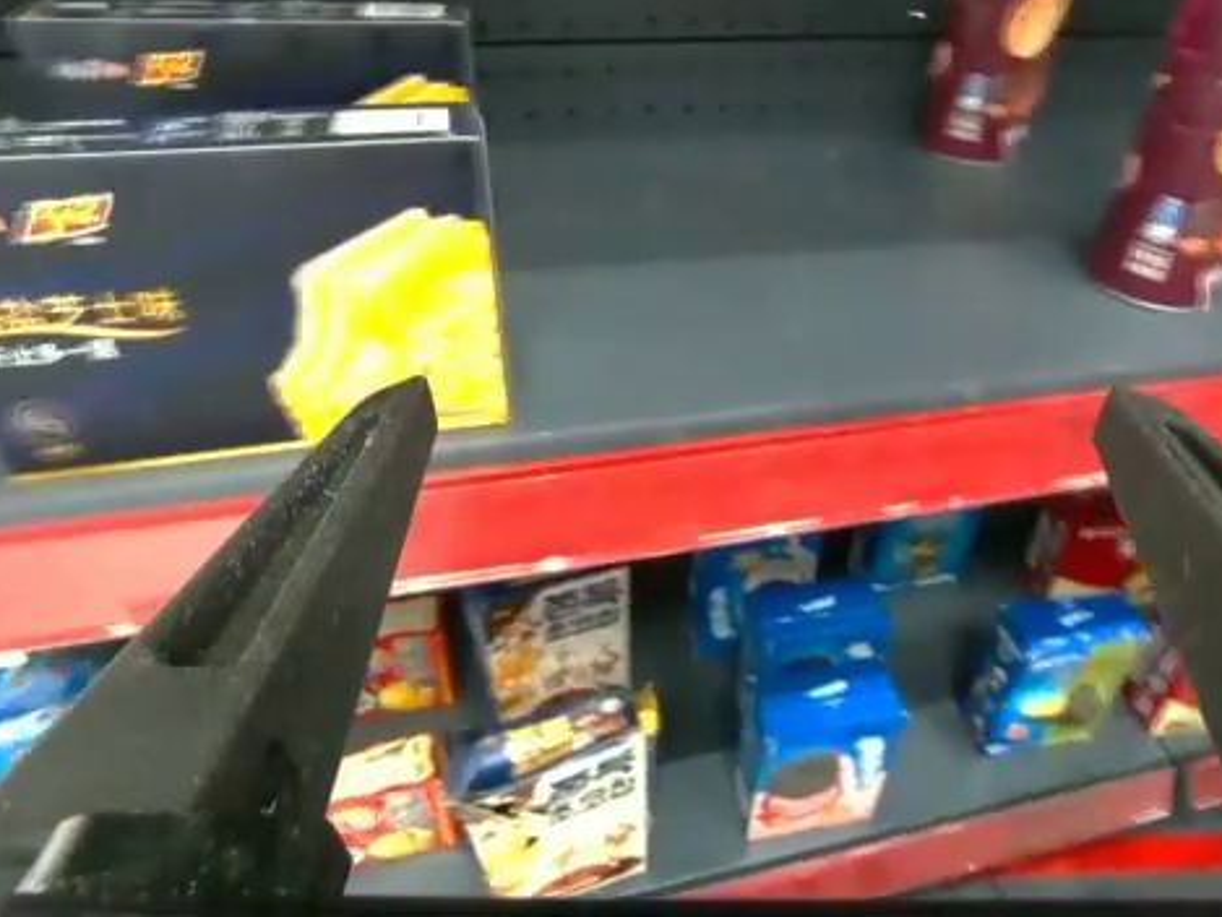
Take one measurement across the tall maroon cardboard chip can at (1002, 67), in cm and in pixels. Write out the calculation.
Actual size ≈ 6.7 cm
Edge pixels: (933, 54), (1046, 76)
Size in the image = √((1046 − 933)² + (76 − 54)²) = 115 px
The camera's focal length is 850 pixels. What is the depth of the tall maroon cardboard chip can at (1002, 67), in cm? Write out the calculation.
Distance from the camera = focal length × actual size ÷ size in the image = 850 × 6.7 ÷ 115 = 49.5 cm
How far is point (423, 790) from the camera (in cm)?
54.8
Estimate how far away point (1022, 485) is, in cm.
36.1
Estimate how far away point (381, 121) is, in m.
0.251
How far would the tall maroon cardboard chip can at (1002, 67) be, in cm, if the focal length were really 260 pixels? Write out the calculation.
Distance from the camera = focal length × actual size ÷ size in the image = 260 × 6.7 ÷ 115 = 15.1 cm
